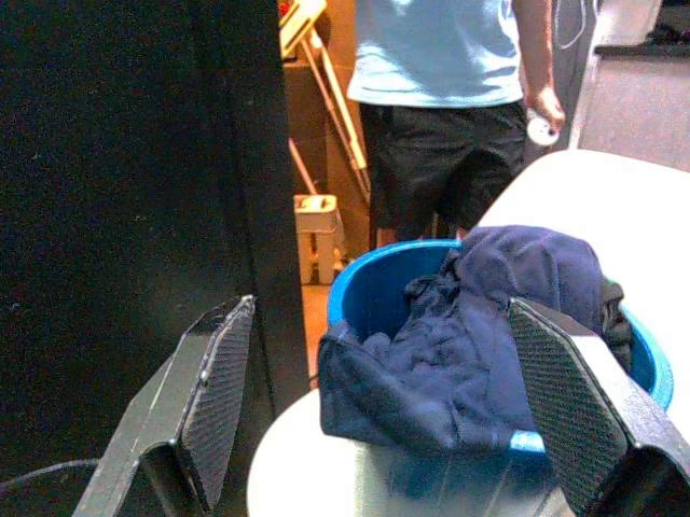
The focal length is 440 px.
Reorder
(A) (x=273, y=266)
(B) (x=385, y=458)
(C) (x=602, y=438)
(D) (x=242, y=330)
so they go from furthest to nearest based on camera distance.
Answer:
(A) (x=273, y=266) > (B) (x=385, y=458) > (D) (x=242, y=330) > (C) (x=602, y=438)

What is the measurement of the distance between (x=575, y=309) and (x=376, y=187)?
2.415 ft

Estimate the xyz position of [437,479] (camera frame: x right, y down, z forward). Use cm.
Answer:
(6.8, 16.8, 32.3)

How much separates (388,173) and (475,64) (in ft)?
0.966

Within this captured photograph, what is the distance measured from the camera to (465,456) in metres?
0.287

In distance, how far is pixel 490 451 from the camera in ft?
0.927

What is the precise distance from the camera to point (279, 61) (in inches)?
25.90

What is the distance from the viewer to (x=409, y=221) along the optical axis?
41.88 inches

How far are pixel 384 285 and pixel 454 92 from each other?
1.968ft

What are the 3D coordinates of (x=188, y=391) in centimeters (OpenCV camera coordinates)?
(-2.7, 2.4, 7.5)

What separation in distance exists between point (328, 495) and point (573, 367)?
0.469 metres

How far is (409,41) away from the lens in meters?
0.913

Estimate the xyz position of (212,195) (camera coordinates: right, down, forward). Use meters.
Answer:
(-0.197, -0.086, 0.652)

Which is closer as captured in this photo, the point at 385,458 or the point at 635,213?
the point at 385,458

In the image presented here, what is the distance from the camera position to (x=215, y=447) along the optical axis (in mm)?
80

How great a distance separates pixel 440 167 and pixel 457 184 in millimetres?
72

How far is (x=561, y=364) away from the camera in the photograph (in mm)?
88

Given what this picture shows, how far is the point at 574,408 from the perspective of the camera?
0.083 meters

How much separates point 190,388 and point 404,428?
0.806 ft

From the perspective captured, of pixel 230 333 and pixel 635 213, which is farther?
pixel 635 213

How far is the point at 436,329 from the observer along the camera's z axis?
448 mm

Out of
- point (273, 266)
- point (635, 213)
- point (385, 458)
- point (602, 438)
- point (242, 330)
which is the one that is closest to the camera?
point (602, 438)

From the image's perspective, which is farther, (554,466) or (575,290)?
(575,290)
